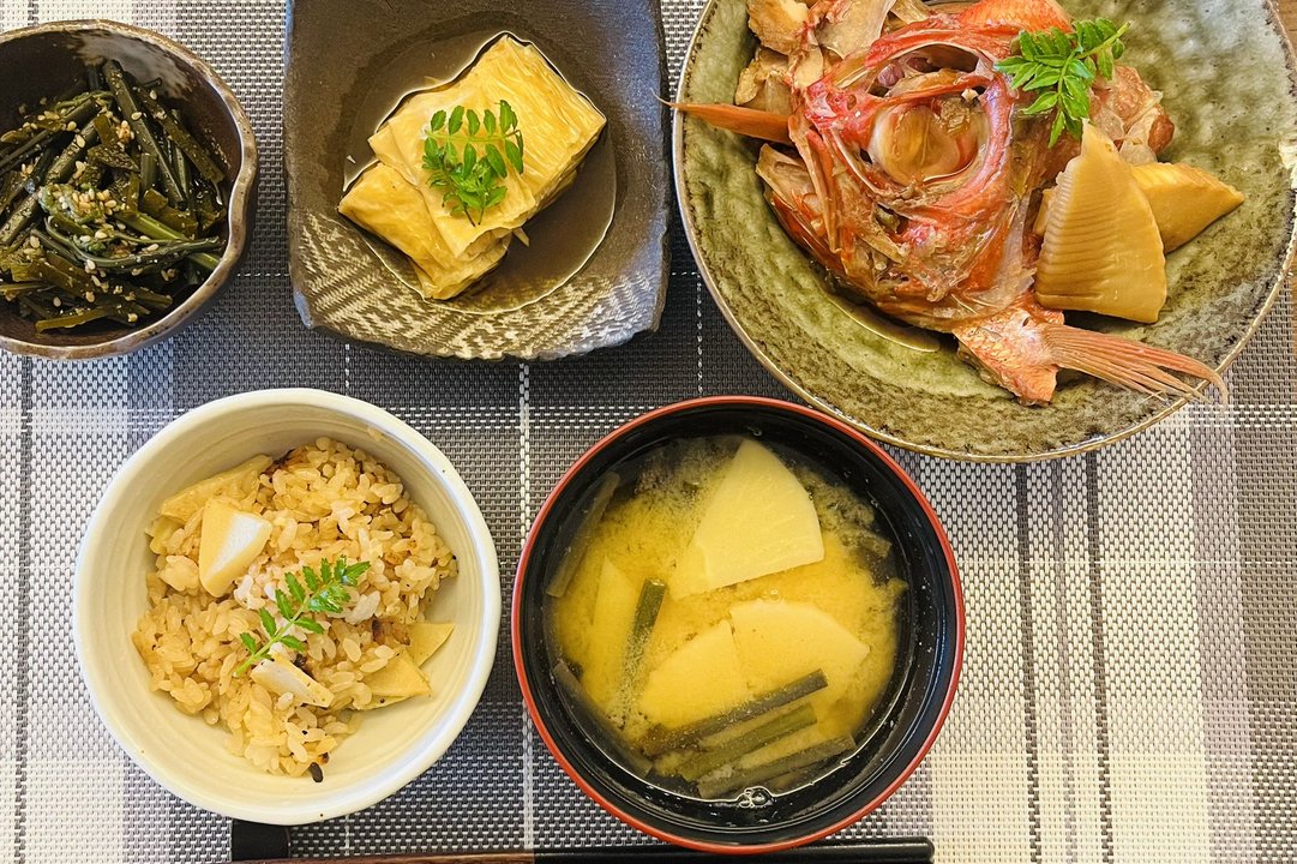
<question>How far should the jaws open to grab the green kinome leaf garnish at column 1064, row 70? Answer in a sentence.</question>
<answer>To grasp the green kinome leaf garnish at column 1064, row 70, the gripper must open about 1.0 inches.</answer>
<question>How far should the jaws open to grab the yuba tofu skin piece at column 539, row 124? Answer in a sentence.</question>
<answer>To grasp the yuba tofu skin piece at column 539, row 124, the gripper must open about 2.2 inches.</answer>
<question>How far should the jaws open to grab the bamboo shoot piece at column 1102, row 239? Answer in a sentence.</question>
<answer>To grasp the bamboo shoot piece at column 1102, row 239, the gripper must open about 1.2 inches.</answer>
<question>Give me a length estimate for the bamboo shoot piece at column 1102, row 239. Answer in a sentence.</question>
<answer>End to end, the bamboo shoot piece at column 1102, row 239 spans about 2.0 inches.</answer>
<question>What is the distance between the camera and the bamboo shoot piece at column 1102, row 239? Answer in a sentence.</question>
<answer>The camera's distance to the bamboo shoot piece at column 1102, row 239 comes out to 18.1 inches.</answer>
